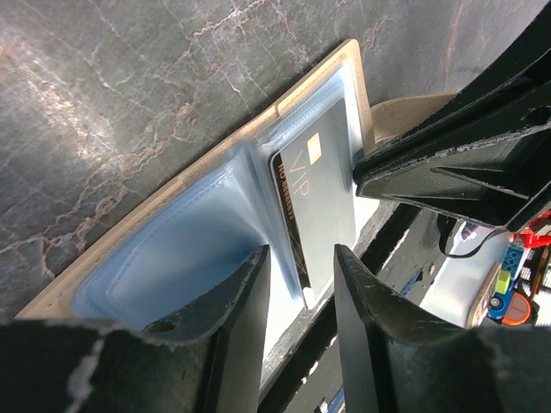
**In this picture, how far from the camera is point [121, 197] in m? A rough figure will do. Answer in a sentence.**
Its depth is about 0.11 meters.

**how far is it point [192, 204] to point [110, 79]
Give it in m. A rough figure will do. Answer in a sentence.**
The distance is about 0.04 meters.

**Check if point [355, 157] is closer to camera than point [192, 204]. (Y/N)**
N.

**Between point [355, 157] and point [402, 305], what's the distance in m? A rough figure will do. Tell me briefly.**
0.11 meters or so.

